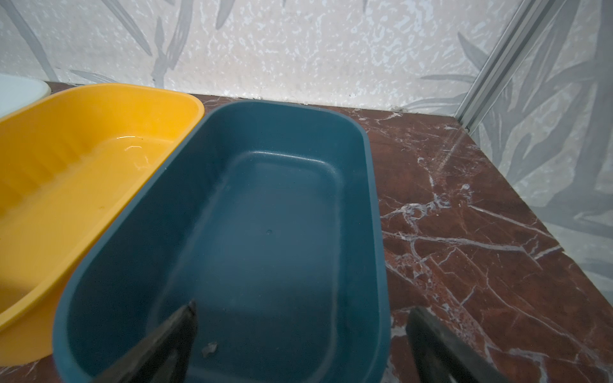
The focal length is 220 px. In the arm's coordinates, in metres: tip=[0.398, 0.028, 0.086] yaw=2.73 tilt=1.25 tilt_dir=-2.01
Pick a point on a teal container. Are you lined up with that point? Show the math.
Teal container: at (247, 230)
Spot straight below the gripper: (289, 353)
Error right in the image ≈ -0.041 m
Error up in the image ≈ 0.091 m
Image right, in the arm's axes = (cos(yaw), sin(yaw)) = (cos(2.73), sin(2.73)) = (-0.916, 0.400)
Image up, in the arm's axes = (-sin(yaw), cos(yaw)) = (-0.400, -0.916)
Move = error right * image right + error up * image up = -0.041 * (-0.916, 0.400) + 0.091 * (-0.400, -0.916) = (0.001, -0.100) m
Target = tip + move = (0.398, 0.028) + (0.001, -0.100) = (0.399, -0.072) m
Distance to move = sqrt(0.001^2 + (-0.100)^2) = 0.100 m
Lined up (within 0.02 m)? 0.100 >= 0.02, so no
